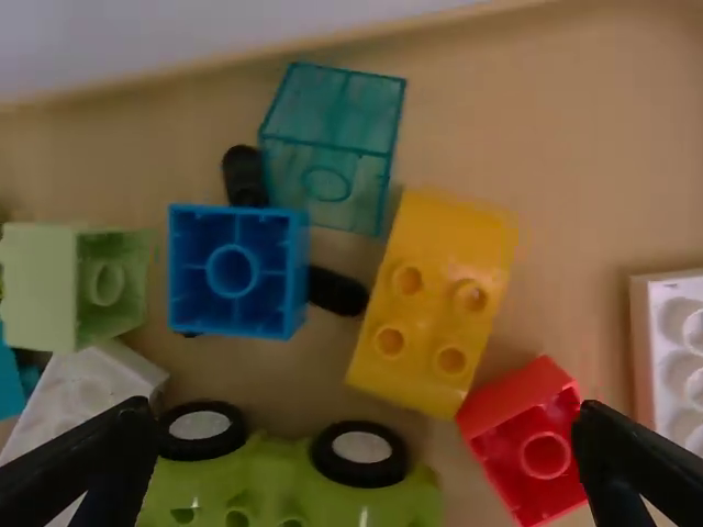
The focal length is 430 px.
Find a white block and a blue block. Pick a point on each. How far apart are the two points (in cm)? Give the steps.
White block: at (672, 351), depth ≈ 11.6 cm
Blue block: at (238, 271), depth ≈ 11.2 cm
Gap in the image plane ≈ 11.9 cm
Depth gap = 11.6 − 11.2 = 0.4 cm
Total distance = √(gap in the image plane² + depth gap²) = √(11.9² + 0.4²) = 11.9 cm
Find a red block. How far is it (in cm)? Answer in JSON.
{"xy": [526, 440], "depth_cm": 11.0}
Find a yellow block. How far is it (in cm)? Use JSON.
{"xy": [436, 302], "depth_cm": 11.0}
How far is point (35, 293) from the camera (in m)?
0.109
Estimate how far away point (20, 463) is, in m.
0.063
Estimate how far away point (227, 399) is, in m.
0.140
